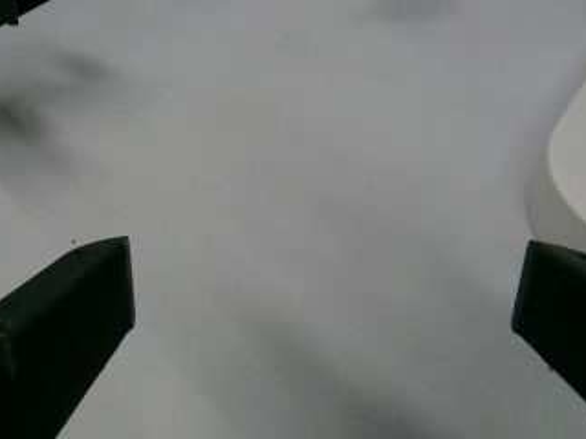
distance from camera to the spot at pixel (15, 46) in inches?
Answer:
Roughly 16.1 in
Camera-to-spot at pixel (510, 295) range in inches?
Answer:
Roughly 6.1 in
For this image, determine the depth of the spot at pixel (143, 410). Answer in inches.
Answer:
Roughly 6.2 in
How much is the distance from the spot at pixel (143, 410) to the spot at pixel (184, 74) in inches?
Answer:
Roughly 9.4 in
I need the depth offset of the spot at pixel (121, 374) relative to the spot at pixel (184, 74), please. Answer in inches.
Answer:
Roughly -5.2 in
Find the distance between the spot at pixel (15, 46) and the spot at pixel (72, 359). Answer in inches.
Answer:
Roughly 18.7 in
